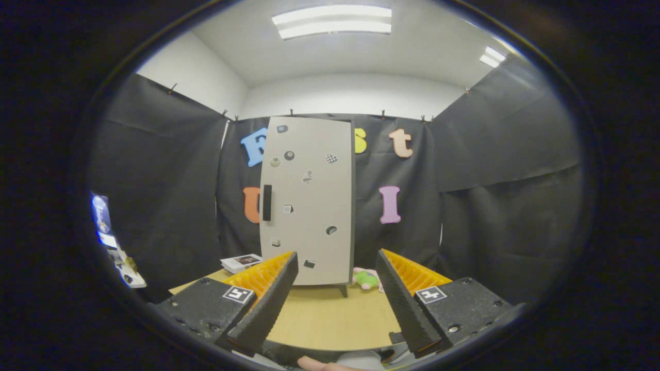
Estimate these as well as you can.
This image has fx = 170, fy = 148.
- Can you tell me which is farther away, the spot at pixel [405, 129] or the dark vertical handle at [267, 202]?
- The spot at pixel [405, 129] is the more distant one.
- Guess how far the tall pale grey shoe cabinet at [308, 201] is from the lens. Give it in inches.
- I'd estimate 26.7 in.
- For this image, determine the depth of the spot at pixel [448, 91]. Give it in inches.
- The camera is 70.9 in from the spot at pixel [448, 91].
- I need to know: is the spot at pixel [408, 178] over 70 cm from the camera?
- Yes.
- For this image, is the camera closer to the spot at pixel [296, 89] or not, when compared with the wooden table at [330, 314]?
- No.
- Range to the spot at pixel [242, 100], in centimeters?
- The camera is 196.2 cm from the spot at pixel [242, 100].
